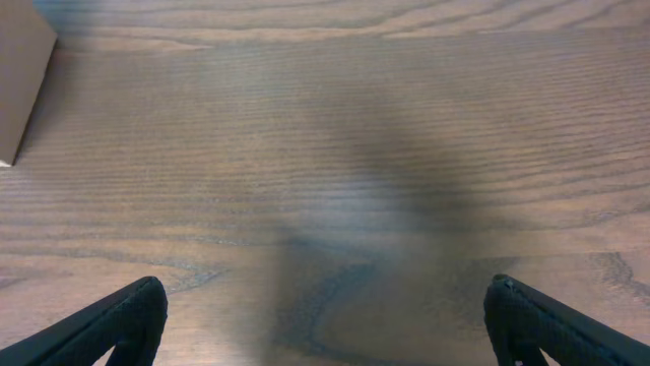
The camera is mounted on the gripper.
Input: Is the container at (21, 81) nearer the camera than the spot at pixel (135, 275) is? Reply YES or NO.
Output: NO
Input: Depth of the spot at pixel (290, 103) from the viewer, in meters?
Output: 0.235 m
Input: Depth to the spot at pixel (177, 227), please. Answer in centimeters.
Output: 19.4 cm
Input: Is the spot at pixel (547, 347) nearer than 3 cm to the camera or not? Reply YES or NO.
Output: NO
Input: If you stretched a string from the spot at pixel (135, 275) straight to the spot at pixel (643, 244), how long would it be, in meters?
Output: 0.281 m
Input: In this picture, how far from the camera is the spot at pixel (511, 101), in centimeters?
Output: 23.0 cm
